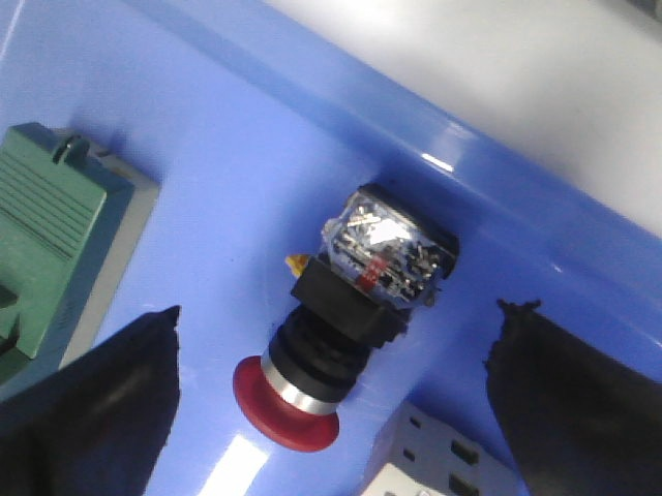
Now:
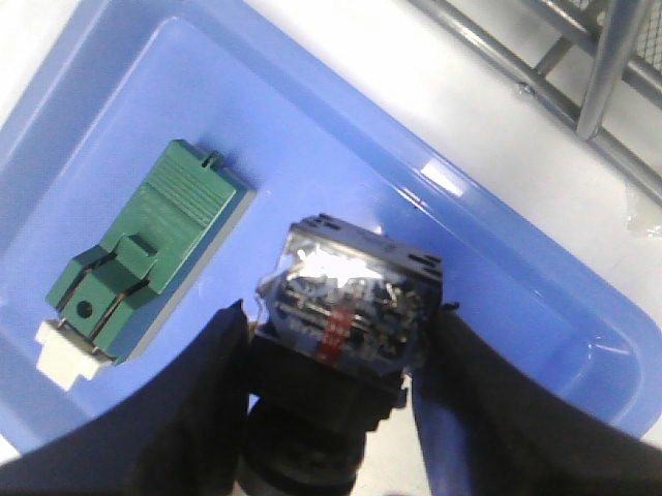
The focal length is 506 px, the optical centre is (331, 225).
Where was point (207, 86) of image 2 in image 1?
[71, 39]
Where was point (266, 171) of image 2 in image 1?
[170, 152]
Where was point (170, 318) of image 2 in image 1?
hidden
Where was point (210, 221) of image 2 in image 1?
[79, 245]
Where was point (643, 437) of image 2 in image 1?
out of view
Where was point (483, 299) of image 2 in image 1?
hidden
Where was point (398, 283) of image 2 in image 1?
moved
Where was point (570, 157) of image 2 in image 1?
[638, 61]
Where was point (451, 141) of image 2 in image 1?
[437, 64]
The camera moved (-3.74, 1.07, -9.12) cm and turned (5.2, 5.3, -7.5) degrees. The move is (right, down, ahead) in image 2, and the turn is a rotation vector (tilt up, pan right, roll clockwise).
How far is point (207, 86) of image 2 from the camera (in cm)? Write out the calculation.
Match in image 1: (71, 39)
Lens distortion: small
With the camera's turn undone = (71, 39) rotated by (-5.2, -5.3, 7.5) degrees = (43, 46)
Parallax in x = 43 - 207 = -164 px
Pixels from centre = 43 - 331 = -288 px
Depth = (focal length * move right - pixels from centre * move ahead) / parallax = (506 * (-3.74) - (-288) * (-9.12)) / (-164) = (-1892.44 - 2626.56) / (-164) = -4519 / (-164) = 27.6 cm
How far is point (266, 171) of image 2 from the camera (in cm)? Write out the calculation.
Match in image 1: (170, 152)
Lens distortion: small
With the camera's turn undone = (170, 152) rotated by (-5.2, -5.3, 7.5) degrees = (127, 173)
Parallax in x = 127 - 266 = -139 px
Pixels from centre = 127 - 331 = -204 px
Depth = (focal length * move right - pixels from centre * move ahead) / parallax = (506 * (-3.74) - (-204) * (-9.12)) / (-139) = (-1892.44 - 1860.48) / (-139) = -3752.92 / (-139) = 27.0 cm
